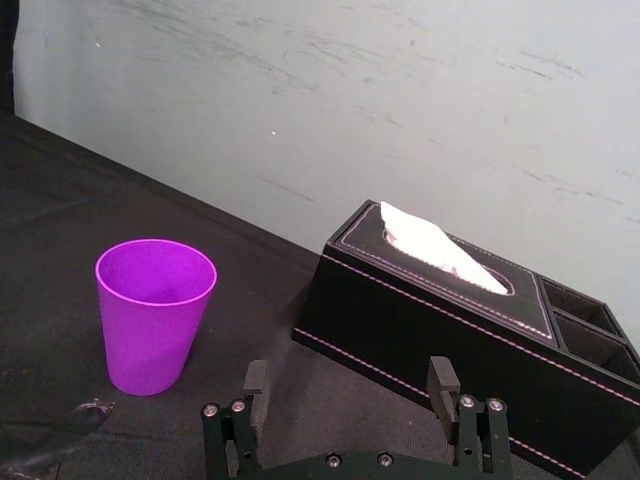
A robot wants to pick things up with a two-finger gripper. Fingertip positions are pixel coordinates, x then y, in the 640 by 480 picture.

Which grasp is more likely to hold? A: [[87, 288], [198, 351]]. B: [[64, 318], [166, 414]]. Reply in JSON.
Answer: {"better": "A", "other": "slips"}

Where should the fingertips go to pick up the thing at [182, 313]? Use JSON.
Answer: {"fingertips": [[73, 303], [225, 313]]}

